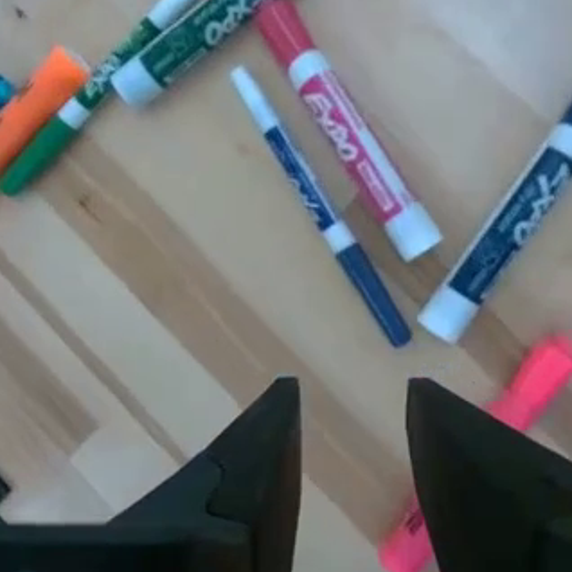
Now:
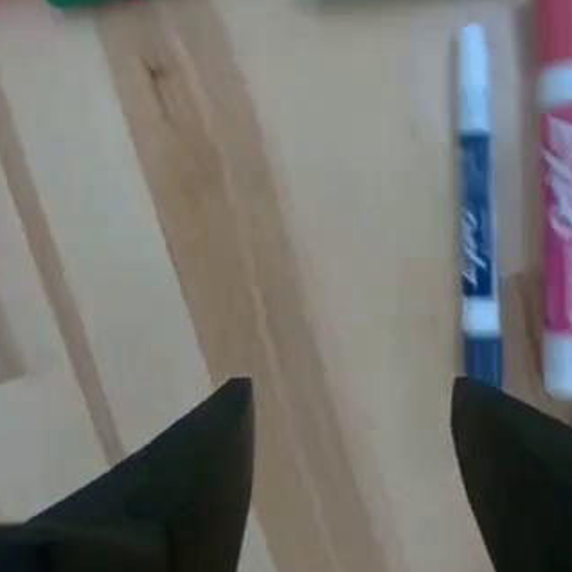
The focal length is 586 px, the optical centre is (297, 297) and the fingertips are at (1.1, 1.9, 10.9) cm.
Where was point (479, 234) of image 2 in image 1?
[304, 189]
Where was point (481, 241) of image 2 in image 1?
[308, 192]
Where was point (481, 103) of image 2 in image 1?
[263, 110]
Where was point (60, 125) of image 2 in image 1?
[48, 261]
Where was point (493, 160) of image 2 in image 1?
[287, 140]
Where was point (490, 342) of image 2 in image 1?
[350, 248]
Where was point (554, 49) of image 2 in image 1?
[287, 55]
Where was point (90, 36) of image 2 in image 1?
[40, 201]
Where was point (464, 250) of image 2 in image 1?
[303, 204]
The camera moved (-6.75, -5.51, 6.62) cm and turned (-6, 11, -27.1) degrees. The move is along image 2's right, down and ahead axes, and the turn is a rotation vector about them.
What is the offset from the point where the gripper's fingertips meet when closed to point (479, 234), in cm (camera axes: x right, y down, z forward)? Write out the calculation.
In image 1: (304, 189)
Lens distortion: small
Corrected for the turn = (304, 189) rotated by (6, -11, 27.1) degrees = (258, 114)
Shift in x = 258 - 479 = -221 px
Pixels from centre = 258 - 297 = -39 px
Depth = (focal length * move right - pixels from centre * move ahead) / shift = (586 * (-6.75) - (-39) * 6.62) / (-221) = (-3955.5 - (-258.18)) / (-221) = -3697.32 / (-221) = 16.7 cm
Right of the camera = (x - centre x) * depth / focal length = (479 - 297) * 16.7 / 586 = 5.2 cm
Down from the camera = (y - centre y) * depth / focal length = (234 - 297) * 16.7 / 586 = -1.8 cm
From the fingertips = (right, down, depth) - fingertips = (5.2, -1.8, 16.7) - (1.1, 1.9, 10.9) = (4.1, -3.7, 5.8) cm
Between the fingers? no
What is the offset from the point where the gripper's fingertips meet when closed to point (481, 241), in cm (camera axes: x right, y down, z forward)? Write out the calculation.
In image 1: (308, 192)
Lens distortion: small
Corrected for the turn = (308, 192) rotated by (6, -11, 27.1) degrees = (261, 119)
Shift in x = 261 - 481 = -220 px
Pixels from centre = 261 - 297 = -36 px
Depth = (focal length * move right - pixels from centre * move ahead) / shift = (586 * (-6.75) - (-36) * 6.62) / (-220) = (-3955.5 - (-238.32)) / (-220) = -3717.18 / (-220) = 16.9 cm
Right of the camera = (x - centre x) * depth / focal length = (481 - 297) * 16.9 / 586 = 5.3 cm
Down from the camera = (y - centre y) * depth / focal length = (241 - 297) * 16.9 / 586 = -1.6 cm
From the fingertips = (right, down, depth) - fingertips = (5.3, -1.6, 16.9) - (1.1, 1.9, 10.9) = (4.2, -3.5, 6.0) cm
Between the fingers? no
